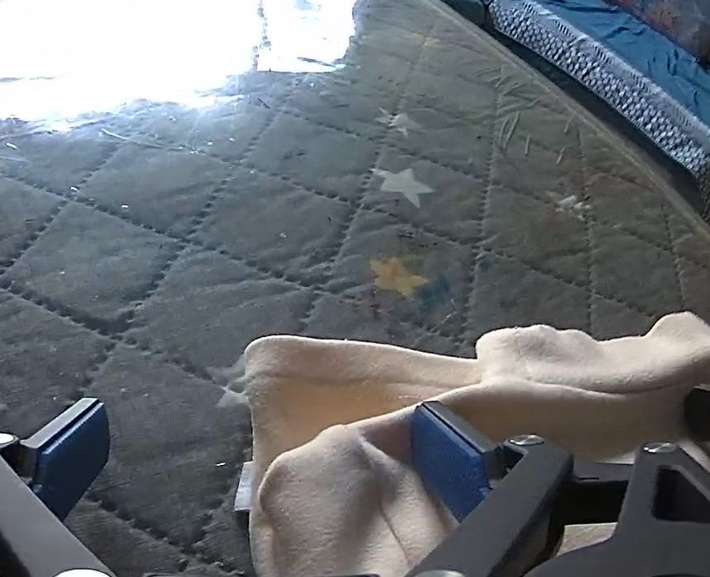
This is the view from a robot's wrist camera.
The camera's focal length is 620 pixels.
Question: Depth reading at the point at (152, 84) (cm)?
Answer: I'd estimate 29.8cm.

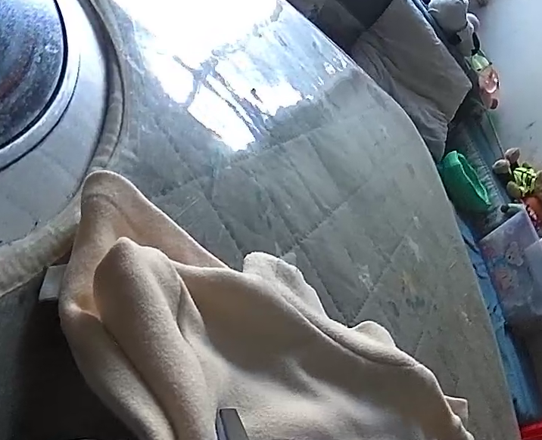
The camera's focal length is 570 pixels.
Question: Depth reading at the point at (537, 222) (cm)?
Answer: I'd estimate 215.1cm.

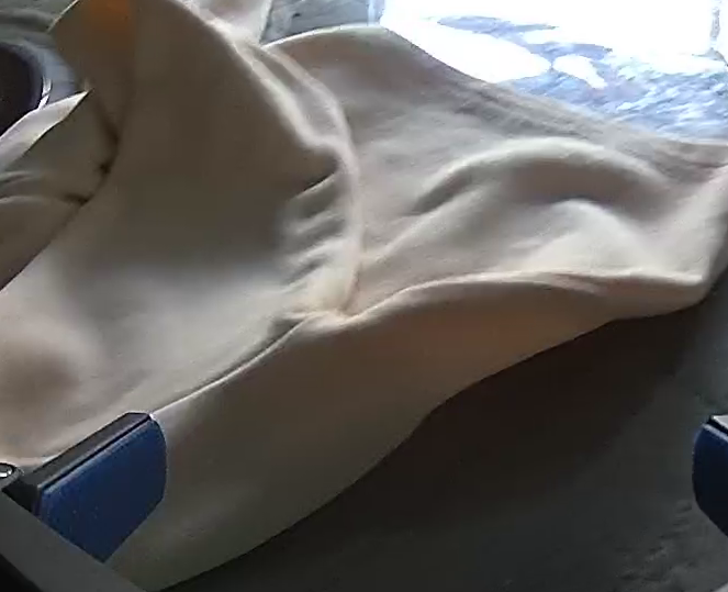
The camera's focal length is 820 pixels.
Question: Depth reading at the point at (441, 221) (cm)?
Answer: I'd estimate 27.2cm.

